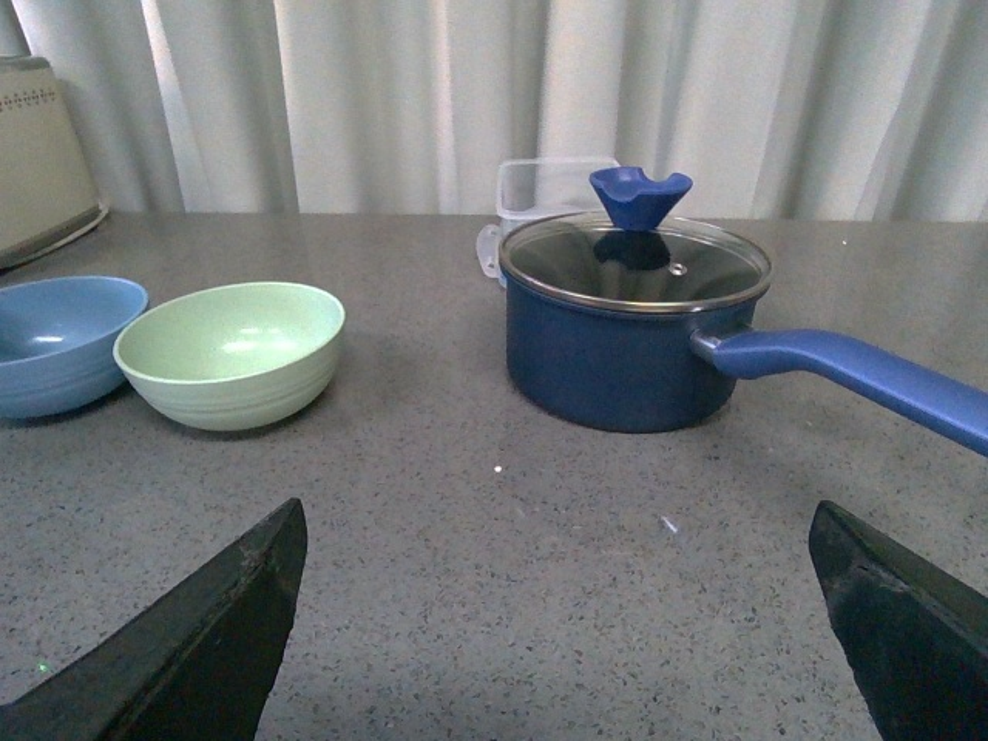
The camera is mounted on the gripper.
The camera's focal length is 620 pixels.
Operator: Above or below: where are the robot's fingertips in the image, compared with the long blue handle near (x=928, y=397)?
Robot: below
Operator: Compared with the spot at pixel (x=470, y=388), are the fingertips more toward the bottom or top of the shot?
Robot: bottom
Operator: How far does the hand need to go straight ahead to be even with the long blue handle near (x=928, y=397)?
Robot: 13cm
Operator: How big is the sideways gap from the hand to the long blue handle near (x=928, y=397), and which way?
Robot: 16cm right
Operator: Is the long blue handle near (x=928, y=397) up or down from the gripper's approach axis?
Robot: down
